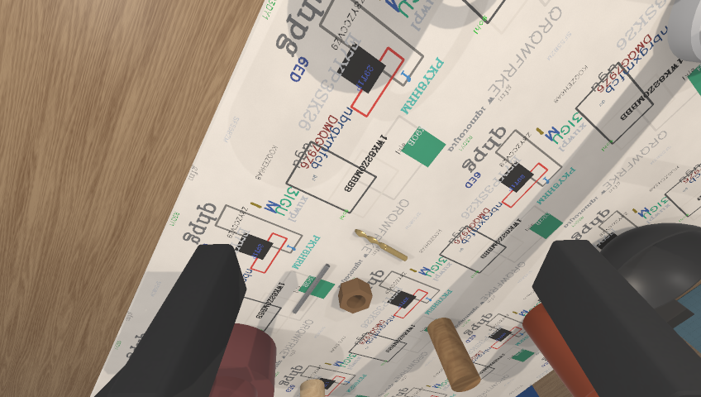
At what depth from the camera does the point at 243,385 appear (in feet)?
1.19

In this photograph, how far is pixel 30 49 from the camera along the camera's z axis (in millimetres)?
791

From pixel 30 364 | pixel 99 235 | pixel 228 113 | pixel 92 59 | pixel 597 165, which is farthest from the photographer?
pixel 30 364

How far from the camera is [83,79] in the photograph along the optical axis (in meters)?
0.84

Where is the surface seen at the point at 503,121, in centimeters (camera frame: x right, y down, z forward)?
(13.0, -6.6, 25.8)

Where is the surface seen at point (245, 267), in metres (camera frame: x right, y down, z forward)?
(-0.103, 0.067, 0.296)

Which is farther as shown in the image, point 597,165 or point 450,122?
point 597,165

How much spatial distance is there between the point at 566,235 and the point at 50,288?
1.66 m

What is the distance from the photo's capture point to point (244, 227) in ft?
0.90

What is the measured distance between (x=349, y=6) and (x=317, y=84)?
0.176 feet

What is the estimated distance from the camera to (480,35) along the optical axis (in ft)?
0.72

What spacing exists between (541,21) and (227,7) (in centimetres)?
84.1

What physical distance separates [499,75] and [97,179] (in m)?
1.21

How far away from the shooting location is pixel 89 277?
3.862 feet

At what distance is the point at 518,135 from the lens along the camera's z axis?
0.27 meters

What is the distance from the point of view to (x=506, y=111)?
254 mm
